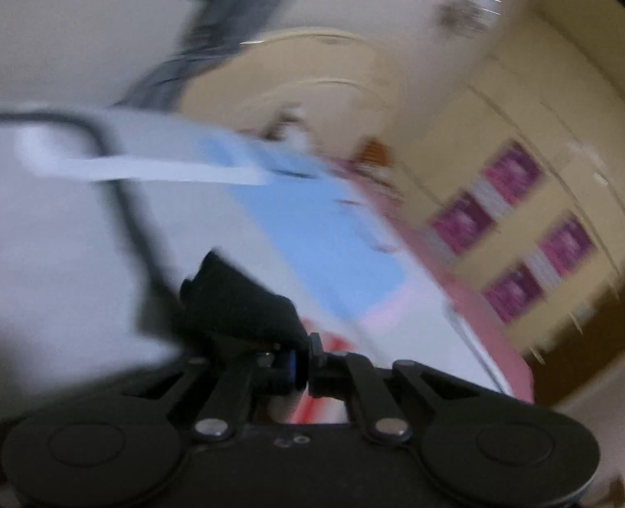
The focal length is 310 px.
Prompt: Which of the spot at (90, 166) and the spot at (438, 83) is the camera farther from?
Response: The spot at (438, 83).

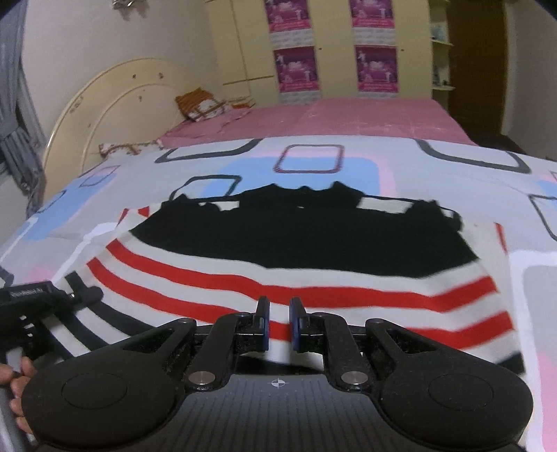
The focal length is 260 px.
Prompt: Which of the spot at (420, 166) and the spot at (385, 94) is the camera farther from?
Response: The spot at (385, 94).

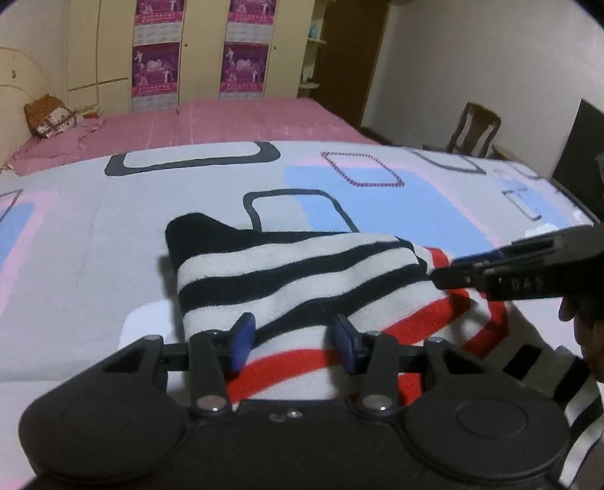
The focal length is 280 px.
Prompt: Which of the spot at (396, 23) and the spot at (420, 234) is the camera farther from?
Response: The spot at (396, 23).

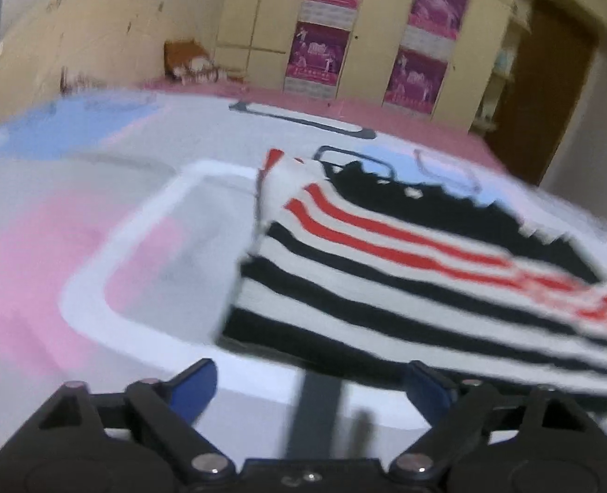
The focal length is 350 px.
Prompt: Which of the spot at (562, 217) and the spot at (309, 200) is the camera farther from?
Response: The spot at (562, 217).

